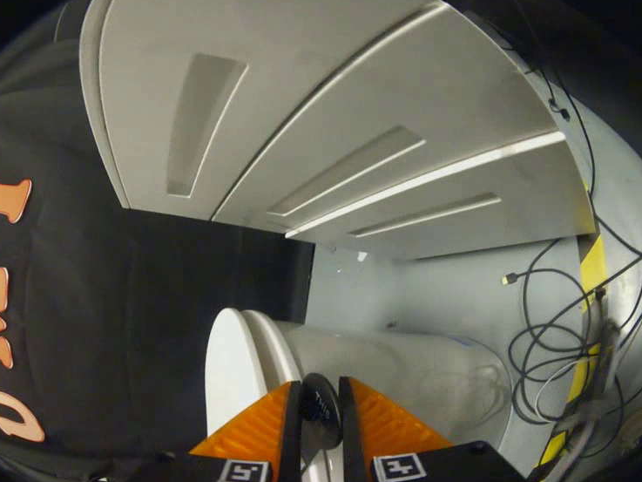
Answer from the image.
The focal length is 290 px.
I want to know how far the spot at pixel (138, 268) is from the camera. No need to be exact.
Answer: 27 inches
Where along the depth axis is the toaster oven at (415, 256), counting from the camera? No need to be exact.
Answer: not found
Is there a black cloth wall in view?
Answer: yep
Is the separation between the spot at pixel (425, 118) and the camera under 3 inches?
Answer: nope
